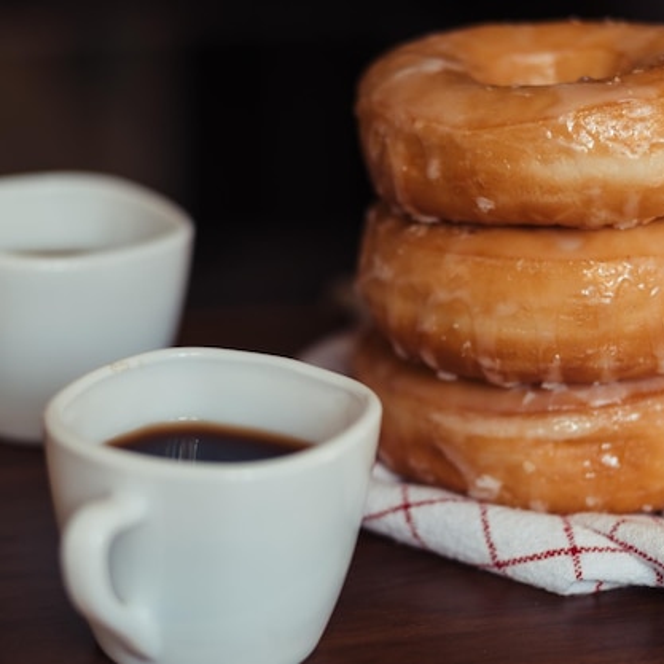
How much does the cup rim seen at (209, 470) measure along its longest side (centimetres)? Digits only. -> 6.9
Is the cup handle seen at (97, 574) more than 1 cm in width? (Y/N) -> Y
